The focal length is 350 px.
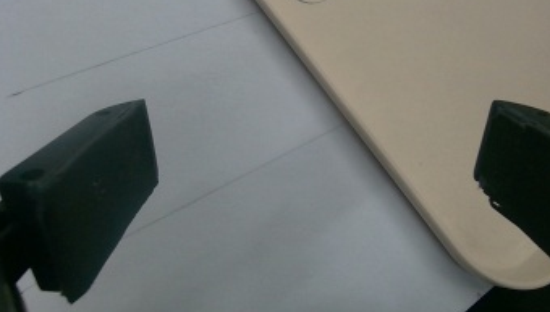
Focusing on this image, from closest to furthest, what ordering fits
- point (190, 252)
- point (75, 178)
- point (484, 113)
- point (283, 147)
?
point (75, 178) < point (190, 252) < point (283, 147) < point (484, 113)

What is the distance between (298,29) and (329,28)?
0.067ft

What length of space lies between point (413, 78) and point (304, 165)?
0.092m

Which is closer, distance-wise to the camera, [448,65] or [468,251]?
[468,251]

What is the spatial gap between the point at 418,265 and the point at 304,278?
2.19 inches

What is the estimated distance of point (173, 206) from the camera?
0.538ft

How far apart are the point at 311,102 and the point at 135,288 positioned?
0.410ft

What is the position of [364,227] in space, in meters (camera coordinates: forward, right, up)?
(0.170, 0.044, -0.035)

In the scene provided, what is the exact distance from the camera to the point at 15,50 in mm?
187

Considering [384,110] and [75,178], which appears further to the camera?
[384,110]

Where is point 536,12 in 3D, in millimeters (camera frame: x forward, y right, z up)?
(248, 195, 107)

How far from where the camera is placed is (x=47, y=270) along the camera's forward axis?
0.064m

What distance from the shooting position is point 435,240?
0.563 feet

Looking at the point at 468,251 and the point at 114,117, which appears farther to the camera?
the point at 468,251

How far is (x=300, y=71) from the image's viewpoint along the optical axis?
0.204m

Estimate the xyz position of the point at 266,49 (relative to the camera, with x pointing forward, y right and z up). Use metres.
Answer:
(0.208, -0.005, 0.064)

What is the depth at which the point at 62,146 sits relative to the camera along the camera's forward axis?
69 millimetres

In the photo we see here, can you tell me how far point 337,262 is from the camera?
0.531 ft

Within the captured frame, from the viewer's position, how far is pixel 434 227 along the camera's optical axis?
166 mm

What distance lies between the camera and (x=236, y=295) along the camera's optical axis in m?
0.151

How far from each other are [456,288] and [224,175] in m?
0.123

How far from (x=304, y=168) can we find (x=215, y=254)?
0.195 ft

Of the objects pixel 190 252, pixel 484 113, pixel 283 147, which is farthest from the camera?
pixel 484 113
